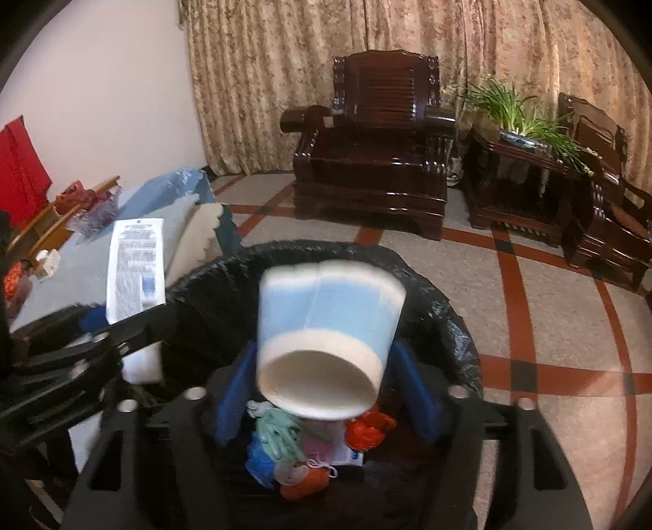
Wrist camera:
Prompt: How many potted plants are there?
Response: One

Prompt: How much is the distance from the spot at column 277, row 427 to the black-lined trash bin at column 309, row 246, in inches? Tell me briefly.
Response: Somewhere around 10.6 inches.

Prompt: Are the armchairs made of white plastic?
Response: No, dark brown wood

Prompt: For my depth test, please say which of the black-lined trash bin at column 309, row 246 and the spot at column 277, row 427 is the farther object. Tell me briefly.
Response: That would be the spot at column 277, row 427.

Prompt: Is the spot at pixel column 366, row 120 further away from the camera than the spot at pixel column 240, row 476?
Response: Yep

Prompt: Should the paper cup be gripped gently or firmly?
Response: Gently

